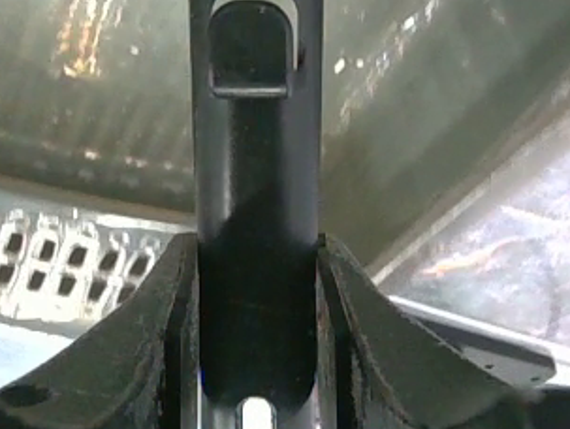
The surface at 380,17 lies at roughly 24.9 cm from the camera.
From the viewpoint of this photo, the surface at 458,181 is 20.7 cm away.
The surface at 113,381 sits 8.2 cm from the camera.
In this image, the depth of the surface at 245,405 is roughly 13.3 cm.
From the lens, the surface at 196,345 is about 12.5 cm away.
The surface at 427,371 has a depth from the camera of 8.4 cm.
